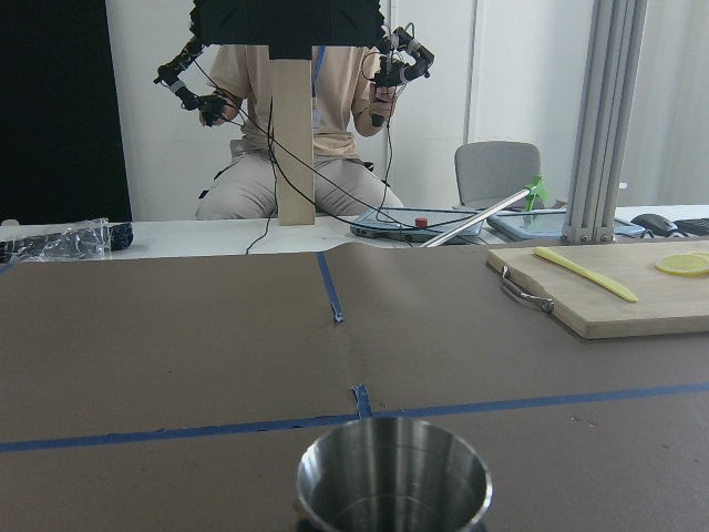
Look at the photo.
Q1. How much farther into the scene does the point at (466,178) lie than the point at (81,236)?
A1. roughly 1.28 metres

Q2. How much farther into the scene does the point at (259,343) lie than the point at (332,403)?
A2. roughly 0.09 metres

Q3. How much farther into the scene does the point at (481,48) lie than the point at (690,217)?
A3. roughly 1.11 metres

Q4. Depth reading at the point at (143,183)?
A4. roughly 2.44 metres

